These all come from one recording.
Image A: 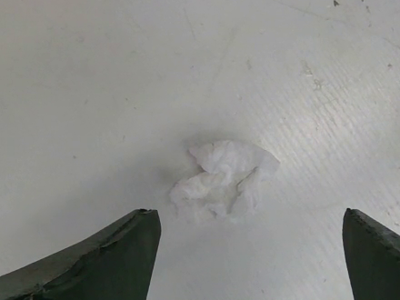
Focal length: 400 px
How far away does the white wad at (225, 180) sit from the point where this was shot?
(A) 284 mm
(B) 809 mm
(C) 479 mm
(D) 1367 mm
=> A
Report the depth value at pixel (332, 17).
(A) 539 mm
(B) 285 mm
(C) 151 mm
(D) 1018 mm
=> B
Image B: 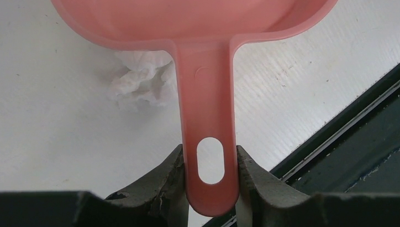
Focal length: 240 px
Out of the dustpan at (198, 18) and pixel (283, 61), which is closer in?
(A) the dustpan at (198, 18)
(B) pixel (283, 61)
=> A
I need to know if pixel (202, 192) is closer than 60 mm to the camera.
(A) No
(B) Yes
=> A
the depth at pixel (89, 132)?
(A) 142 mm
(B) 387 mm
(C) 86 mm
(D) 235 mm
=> D
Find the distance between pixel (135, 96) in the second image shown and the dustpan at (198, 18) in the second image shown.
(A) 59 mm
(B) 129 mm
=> B
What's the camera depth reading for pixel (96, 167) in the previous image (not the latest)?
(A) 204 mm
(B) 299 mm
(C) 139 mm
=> B
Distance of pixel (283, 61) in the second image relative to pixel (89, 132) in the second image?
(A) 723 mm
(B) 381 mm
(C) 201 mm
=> C
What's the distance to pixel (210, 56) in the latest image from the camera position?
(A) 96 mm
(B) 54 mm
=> A
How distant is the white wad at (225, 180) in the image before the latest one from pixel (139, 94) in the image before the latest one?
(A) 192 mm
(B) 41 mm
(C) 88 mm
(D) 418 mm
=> C
